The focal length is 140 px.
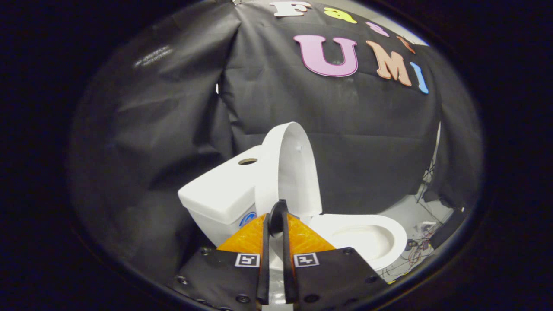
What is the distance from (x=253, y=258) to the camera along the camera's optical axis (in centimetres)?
6.1

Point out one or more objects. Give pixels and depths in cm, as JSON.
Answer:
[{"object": "white toilet", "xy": [358, 239], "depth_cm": 40.3}, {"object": "tank", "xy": [220, 195], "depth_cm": 18.3}]

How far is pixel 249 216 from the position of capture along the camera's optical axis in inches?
7.68

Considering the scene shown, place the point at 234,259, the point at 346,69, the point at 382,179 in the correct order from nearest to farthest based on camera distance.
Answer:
1. the point at 234,259
2. the point at 346,69
3. the point at 382,179

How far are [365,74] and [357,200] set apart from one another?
2.575 ft

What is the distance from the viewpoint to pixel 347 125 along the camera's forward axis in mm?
564

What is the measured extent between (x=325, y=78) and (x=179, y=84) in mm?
557

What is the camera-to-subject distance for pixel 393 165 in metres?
0.63

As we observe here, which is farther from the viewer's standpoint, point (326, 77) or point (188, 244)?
point (326, 77)

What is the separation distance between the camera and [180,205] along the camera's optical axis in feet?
0.86

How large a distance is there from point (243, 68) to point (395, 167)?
3.267 ft

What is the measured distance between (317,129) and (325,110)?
10.4 cm

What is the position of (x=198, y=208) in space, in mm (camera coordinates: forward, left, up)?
(171, 118, -79)

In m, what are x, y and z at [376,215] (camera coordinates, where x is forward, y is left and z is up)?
(0.399, -0.358, -0.233)

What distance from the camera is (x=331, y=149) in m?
0.61

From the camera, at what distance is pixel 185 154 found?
30.2 centimetres

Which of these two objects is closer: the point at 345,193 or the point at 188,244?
the point at 188,244

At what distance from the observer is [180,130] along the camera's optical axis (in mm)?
285
